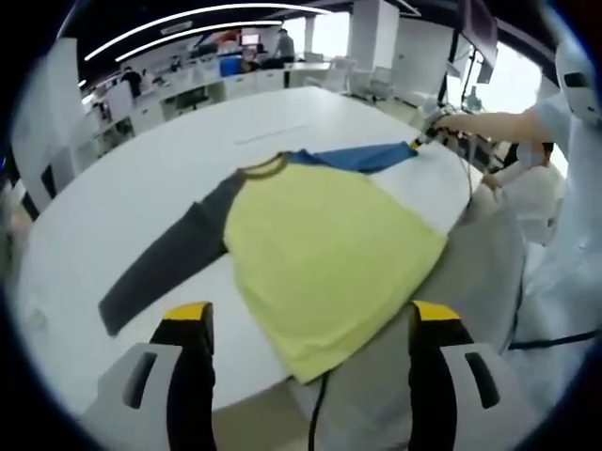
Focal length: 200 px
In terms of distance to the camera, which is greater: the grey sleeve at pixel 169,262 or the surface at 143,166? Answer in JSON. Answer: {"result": "surface at 143,166"}
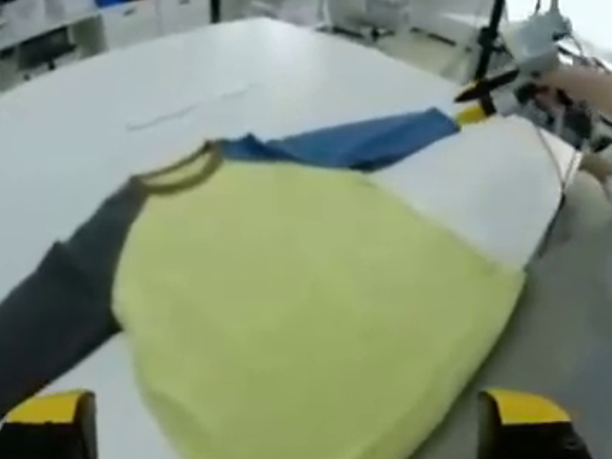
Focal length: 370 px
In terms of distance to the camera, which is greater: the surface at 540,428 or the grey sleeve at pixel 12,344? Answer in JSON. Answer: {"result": "grey sleeve at pixel 12,344"}
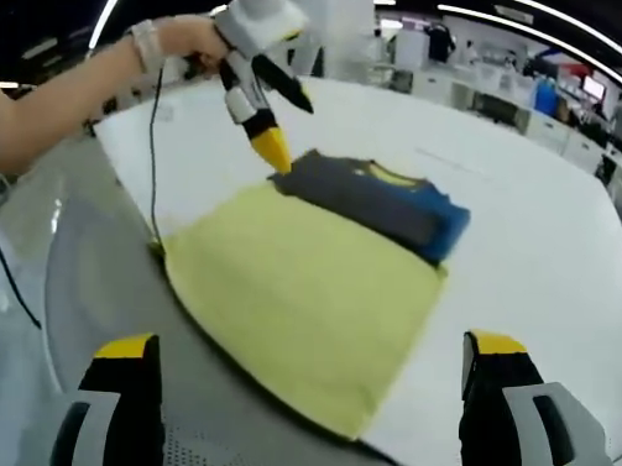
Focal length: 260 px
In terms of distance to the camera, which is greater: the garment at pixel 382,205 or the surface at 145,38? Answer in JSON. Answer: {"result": "garment at pixel 382,205"}
